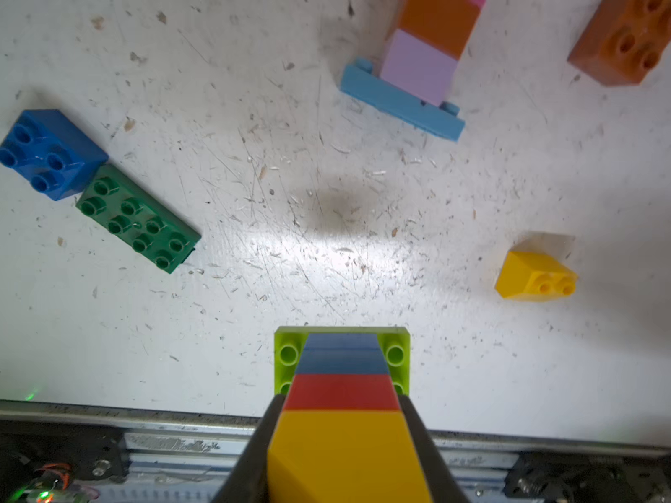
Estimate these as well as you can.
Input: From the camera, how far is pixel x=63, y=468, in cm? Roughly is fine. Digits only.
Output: 25
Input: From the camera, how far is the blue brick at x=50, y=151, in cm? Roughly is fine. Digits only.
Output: 15
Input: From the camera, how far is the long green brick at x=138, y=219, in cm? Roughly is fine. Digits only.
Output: 18
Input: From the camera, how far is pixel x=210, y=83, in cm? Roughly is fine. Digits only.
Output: 15
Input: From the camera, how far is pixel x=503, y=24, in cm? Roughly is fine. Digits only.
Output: 14
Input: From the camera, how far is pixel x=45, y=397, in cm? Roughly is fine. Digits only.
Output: 25
